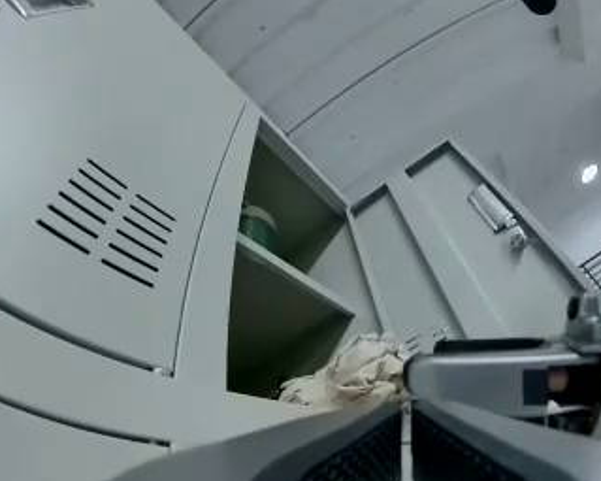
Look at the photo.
The cloth @ (349, 368) and point (219, 397) sit about 12.7 cm from each other.
Between the cloth @ (349, 368) and point (347, 253), the one that comes first in depth is the cloth @ (349, 368).
Of point (219, 397) and point (287, 314), the one nearer the lens is point (219, 397).
The distance between the lens and point (439, 300) is 33.8 cm.
